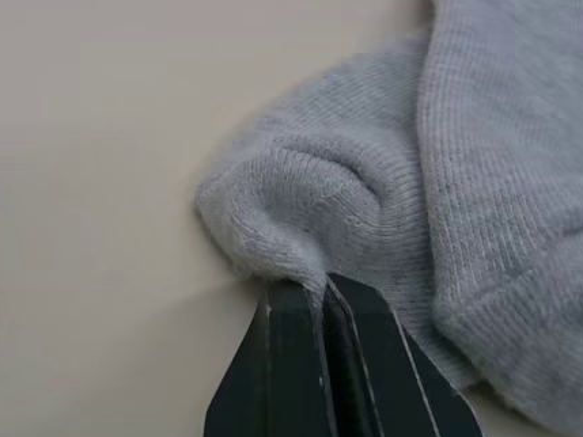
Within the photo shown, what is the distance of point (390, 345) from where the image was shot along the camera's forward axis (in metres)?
0.07

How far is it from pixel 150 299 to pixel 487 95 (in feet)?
0.26

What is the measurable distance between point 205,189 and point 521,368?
2.47 inches

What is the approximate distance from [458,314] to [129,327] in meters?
0.06

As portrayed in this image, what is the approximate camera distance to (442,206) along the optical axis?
95mm

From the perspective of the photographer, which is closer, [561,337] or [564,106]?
[561,337]

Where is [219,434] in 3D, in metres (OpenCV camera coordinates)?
(-0.008, 0.025, 0.059)

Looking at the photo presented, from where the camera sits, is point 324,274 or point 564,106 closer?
point 324,274

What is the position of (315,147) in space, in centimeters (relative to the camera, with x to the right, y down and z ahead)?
(0.4, -1.3, 10.1)

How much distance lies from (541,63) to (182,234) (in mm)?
98

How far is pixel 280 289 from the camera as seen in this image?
0.08m

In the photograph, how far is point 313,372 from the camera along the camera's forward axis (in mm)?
66

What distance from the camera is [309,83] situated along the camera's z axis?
0.12 metres

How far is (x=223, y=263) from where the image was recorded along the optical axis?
0.330 ft

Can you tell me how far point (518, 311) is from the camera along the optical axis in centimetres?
8.6

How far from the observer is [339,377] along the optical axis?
0.07 metres

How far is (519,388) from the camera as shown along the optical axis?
8.9cm

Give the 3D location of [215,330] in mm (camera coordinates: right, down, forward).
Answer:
(-14, 20, 96)

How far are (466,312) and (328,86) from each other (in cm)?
5.7

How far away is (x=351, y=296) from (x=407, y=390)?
0.02m
